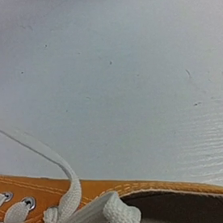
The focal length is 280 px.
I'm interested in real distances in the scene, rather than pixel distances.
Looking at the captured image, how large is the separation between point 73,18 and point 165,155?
0.198m

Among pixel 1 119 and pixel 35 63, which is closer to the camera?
pixel 1 119

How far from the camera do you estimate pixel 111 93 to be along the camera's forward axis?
24.1 cm

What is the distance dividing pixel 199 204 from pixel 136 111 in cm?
9.8

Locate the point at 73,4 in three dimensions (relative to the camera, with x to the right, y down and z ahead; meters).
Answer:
(-0.049, -0.134, 0.327)

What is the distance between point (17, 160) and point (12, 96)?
6.8 centimetres

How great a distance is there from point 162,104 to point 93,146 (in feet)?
0.223

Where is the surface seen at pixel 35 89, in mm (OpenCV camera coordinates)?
(-73, -21, 254)

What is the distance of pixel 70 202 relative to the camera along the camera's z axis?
0.409 feet

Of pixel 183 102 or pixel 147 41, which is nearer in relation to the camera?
pixel 183 102

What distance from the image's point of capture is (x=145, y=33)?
0.280 metres

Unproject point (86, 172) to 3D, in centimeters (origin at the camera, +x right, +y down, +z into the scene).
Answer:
(-1.8, 4.6, 20.2)

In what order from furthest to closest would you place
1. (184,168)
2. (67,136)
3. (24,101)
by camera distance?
(24,101), (67,136), (184,168)

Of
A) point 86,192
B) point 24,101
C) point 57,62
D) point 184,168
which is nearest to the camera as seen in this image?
point 86,192

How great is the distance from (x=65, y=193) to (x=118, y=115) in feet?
0.352

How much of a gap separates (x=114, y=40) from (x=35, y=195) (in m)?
0.189

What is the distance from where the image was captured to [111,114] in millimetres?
229

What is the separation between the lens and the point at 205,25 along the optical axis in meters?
0.279

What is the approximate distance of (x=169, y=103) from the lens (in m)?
0.228

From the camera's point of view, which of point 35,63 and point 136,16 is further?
point 136,16

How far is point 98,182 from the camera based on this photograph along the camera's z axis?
0.461 ft

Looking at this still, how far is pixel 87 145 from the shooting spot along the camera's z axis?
8.48 inches

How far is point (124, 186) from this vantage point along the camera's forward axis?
0.131 meters
